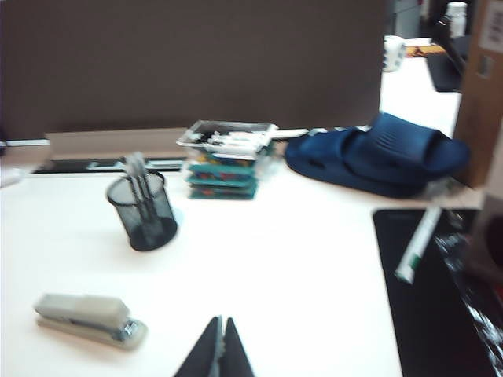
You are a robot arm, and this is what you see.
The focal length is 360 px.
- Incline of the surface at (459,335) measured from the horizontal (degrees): 1
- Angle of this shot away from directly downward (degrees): 55
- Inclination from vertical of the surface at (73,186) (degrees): 90
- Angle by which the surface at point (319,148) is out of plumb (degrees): 60
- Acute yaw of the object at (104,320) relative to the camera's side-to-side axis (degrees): 18
